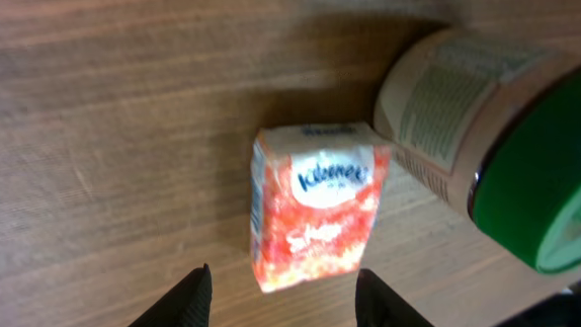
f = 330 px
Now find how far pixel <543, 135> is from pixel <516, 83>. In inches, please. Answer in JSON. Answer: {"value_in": 0.8}
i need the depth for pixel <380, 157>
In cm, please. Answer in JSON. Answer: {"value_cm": 13.2}
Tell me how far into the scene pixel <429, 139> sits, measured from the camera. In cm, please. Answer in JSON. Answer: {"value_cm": 12.0}
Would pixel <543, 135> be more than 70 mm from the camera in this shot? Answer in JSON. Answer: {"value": true}
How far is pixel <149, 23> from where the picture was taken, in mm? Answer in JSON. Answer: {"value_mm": 100}
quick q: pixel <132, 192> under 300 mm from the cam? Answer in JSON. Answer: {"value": true}
